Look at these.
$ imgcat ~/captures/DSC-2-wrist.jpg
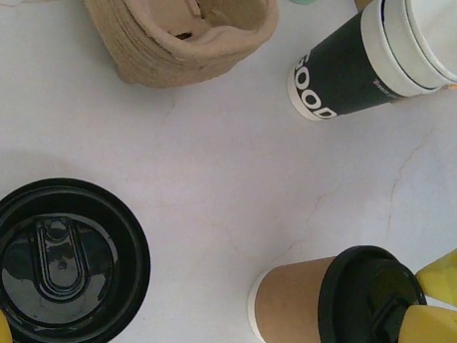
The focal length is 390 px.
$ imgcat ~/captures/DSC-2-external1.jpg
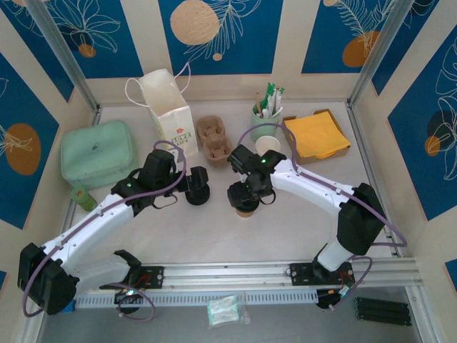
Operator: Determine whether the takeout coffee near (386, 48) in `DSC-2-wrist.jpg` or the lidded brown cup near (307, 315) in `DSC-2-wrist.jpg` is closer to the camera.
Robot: lidded brown cup
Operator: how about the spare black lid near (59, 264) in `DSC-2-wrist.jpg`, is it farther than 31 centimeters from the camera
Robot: no
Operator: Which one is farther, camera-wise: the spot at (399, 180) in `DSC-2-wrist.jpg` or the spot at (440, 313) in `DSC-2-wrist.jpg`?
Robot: spot at (399, 180) in `DSC-2-wrist.jpg`
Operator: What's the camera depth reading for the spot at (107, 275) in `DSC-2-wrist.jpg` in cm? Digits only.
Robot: 21.7
